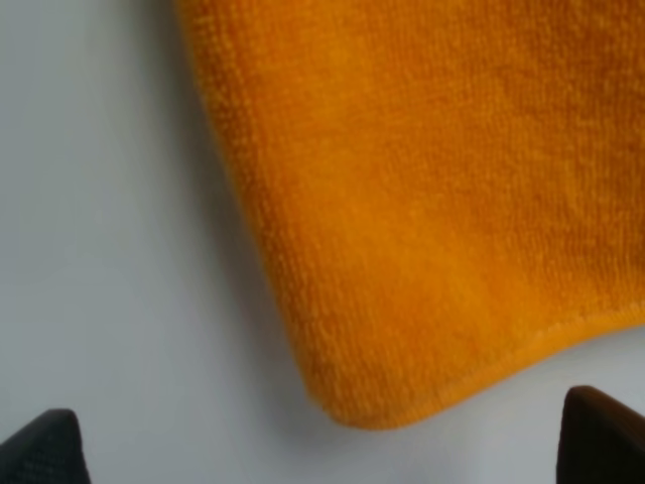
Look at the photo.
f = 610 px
The distance between the lens and the cloth seen at x=432, y=182 is one hundred twenty millimetres.
Measured from the camera, pixel x=549, y=187 is one hundred twenty-seven millimetres away.
distance from the cloth seen at x=432, y=182 to pixel x=305, y=352 is roughly forty-one millimetres
